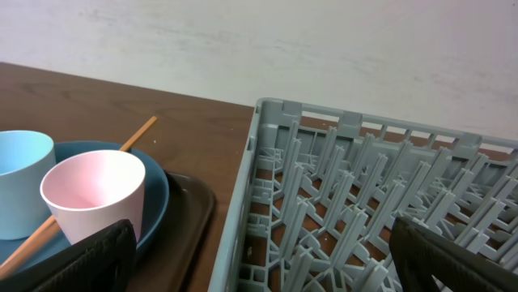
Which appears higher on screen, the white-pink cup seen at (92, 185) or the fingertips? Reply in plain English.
In the image, the white-pink cup seen at (92, 185) appears higher than the fingertips.
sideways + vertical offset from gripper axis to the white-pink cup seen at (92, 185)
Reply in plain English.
In the gripper's own frame, pointing the fingers straight at the white-pink cup seen at (92, 185) calls for a shift of 15.4 centimetres to the left and 6.5 centimetres down.
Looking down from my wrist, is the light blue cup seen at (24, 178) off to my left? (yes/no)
yes
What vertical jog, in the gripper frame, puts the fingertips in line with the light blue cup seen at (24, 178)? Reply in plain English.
In gripper coordinates, the vertical correction needed to align with the light blue cup seen at (24, 178) is 4.2 centimetres down.
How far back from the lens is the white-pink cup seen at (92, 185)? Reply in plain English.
It's roughly 24.4 centimetres from the lens.
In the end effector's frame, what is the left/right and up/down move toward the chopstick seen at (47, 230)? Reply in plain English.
In the end effector's frame, pointing the fingers straight at the chopstick seen at (47, 230) calls for a shift of 18.8 centimetres to the left and 9.5 centimetres down.
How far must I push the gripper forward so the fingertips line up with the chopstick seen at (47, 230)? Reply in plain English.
About 10.7 centimetres.
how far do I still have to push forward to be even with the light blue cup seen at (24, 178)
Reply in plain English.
Still 10.9 centimetres.
